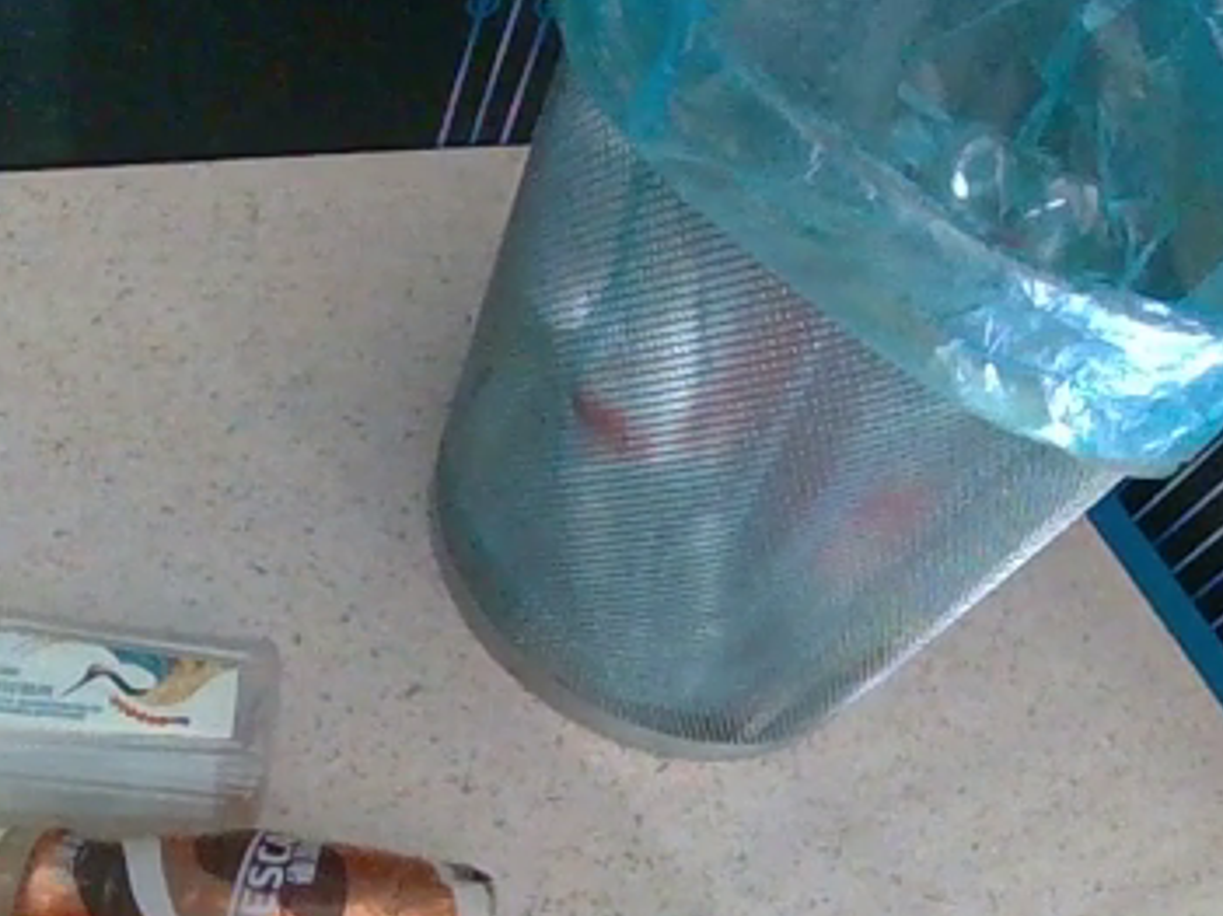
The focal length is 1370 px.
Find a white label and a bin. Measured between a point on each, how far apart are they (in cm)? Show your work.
White label: at (103, 687), depth ≈ 40.6 cm
Bin: at (739, 491), depth ≈ 40.7 cm
Offset in the image plane ≈ 19.9 cm
Depth offset = 40.7 - 40.6 = 0.1 cm
Straight-line distance = sqrt(offset in the image plane^2 + depth offset^2) = sqrt(19.9^2 + 0.1^2) = 19.9 cm
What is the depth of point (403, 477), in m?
0.570
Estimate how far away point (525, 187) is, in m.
0.432
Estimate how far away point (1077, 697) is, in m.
0.658
